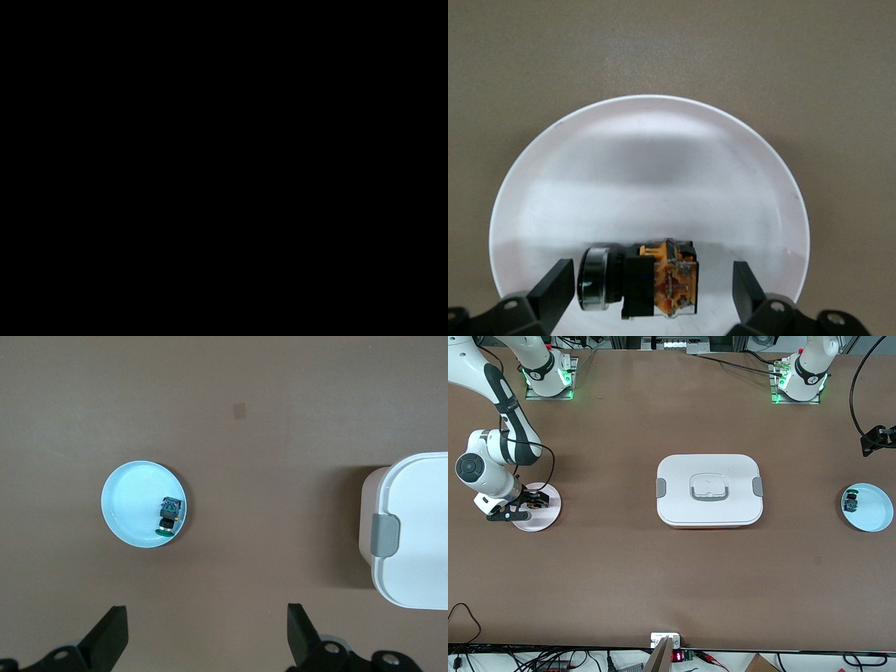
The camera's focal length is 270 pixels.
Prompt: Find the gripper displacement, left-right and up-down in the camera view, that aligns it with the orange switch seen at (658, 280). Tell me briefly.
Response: 0.002 meters right and 0.001 meters down to line up with the orange switch seen at (658, 280).

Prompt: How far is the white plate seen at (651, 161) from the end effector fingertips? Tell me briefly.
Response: 0.064 meters from the fingertips.

